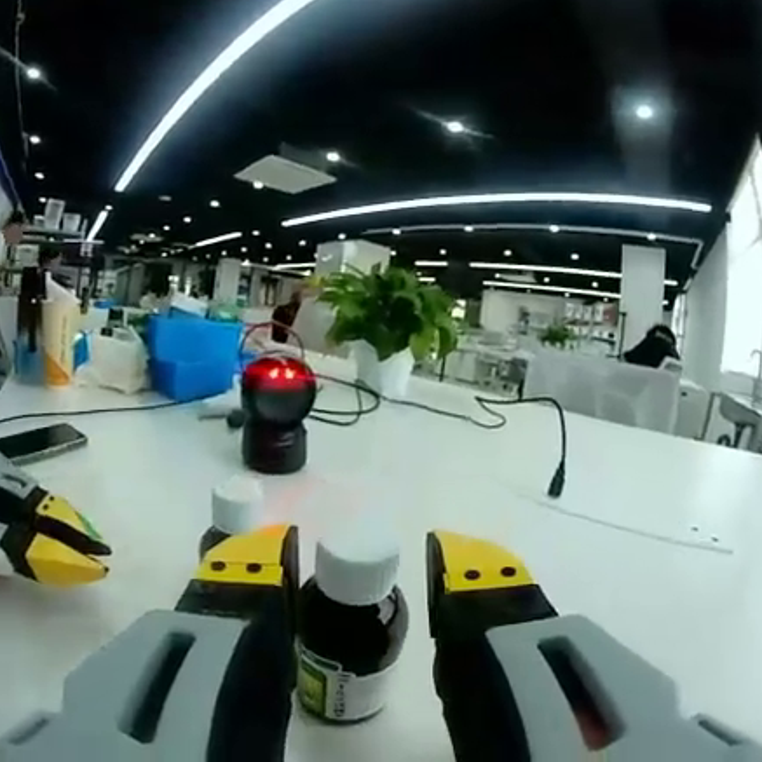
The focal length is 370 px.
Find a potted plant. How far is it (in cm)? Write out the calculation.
Position in the image: (394, 318)
Opposite edges: (343, 272), (422, 358)
Span in pixels = sqrt((422 - 343)^2 + (358 - 272)^2) = 117 px
Physical span ≈ 27.7 cm
Depth = focal length * physical span / span in pixels = 370 * 27.7 / 117 = 87.6 cm
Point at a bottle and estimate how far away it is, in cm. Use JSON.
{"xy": [351, 612], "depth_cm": 10.8}
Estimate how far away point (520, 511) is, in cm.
36.4
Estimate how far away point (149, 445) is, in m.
0.408
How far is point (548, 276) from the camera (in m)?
4.677
